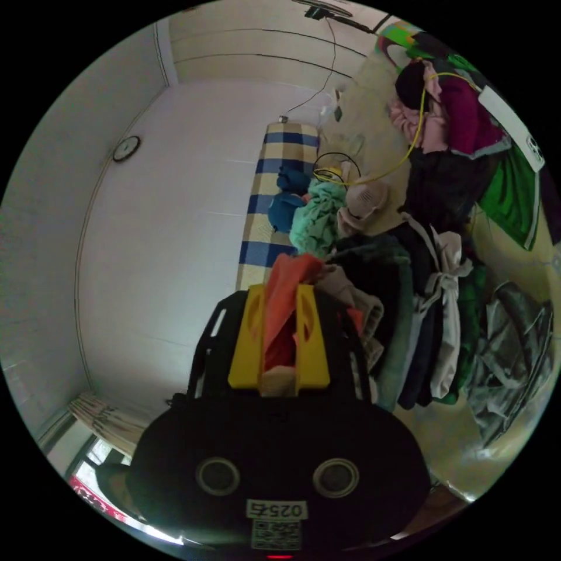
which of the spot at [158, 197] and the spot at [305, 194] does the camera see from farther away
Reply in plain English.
From the camera's viewpoint, the farther of the spot at [158, 197] and the spot at [305, 194] is the spot at [158, 197].

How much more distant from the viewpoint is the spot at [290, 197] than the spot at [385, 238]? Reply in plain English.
Measured from the camera, the spot at [290, 197] sits behind the spot at [385, 238] by 656 mm.

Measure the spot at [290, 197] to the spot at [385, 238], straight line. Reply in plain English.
distance from the spot at [290, 197] to the spot at [385, 238] is roughly 787 mm

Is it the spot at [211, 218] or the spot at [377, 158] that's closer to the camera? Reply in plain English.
Of the spot at [211, 218] and the spot at [377, 158], the camera is closer to the spot at [377, 158].

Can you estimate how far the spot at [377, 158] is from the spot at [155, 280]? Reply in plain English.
Measured point to point, the spot at [155, 280] and the spot at [377, 158] are 1578 mm apart.

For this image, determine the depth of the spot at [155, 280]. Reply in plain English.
The estimated depth of the spot at [155, 280] from the camera is 1072 mm.

